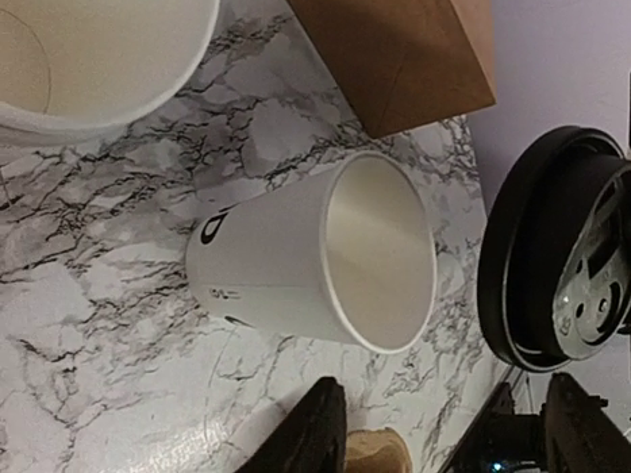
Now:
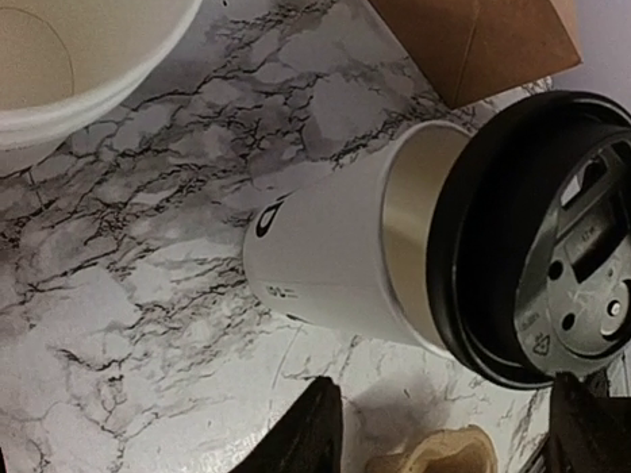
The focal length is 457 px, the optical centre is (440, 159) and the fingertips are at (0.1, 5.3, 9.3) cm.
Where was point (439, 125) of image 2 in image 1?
[371, 154]
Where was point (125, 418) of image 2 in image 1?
[77, 409]
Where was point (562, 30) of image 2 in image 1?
[480, 73]
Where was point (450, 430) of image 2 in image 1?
[369, 431]
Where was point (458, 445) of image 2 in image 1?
[376, 445]
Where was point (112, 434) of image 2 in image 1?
[64, 424]
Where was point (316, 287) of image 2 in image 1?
[260, 289]
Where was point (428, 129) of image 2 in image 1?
[363, 156]
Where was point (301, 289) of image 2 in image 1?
[245, 291]
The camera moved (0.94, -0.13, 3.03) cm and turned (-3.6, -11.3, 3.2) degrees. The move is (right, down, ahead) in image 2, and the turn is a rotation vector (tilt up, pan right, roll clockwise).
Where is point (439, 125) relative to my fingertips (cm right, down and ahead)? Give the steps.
In image 1: (371, 154)
Lens distortion: small
With the camera's turn undone = (371, 154) rotated by (3.6, 11.3, -3.2) degrees = (461, 127)
Disparity in x = 461 - 439 = 22 px
Pixels from centre = 461 - 440 = 21 px
Depth = (focal length * move right - pixels from centre * move ahead) / disparity = (457 * 0.94 - 21 * 3.03) / 22 = (429.58 - 63.63) / 22 = 365.95 / 22 = 16.6 cm
Right of the camera = (x - centre x) * depth / focal length = (439 - 440) * 16.6 / 457 = 0.0 cm
Down from the camera = (y - centre y) * depth / focal length = (125 - 159) * 16.6 / 457 = -1.2 cm
Offset = (right, down, depth) - fingertips = (0.0, -1.2, 16.6) - (0.1, 5.3, 9.3) = (-0.1, -6.5, 7.3) cm
Would the fingertips close on that exact spot? no
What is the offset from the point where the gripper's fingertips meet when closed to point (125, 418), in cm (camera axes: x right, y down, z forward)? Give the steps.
In image 1: (77, 409)
Lens distortion: too large to triangulate
Depth: about 13.7 cm
Right of the camera: about -13.1 cm
Down from the camera: about 10.7 cm
Offset = (right, down, depth) - fingertips = (-13.1, 10.7, 13.7) - (0.1, 5.3, 9.3) = (-13.2, 5.4, 4.4) cm
Would the fingertips close on that exact spot? no
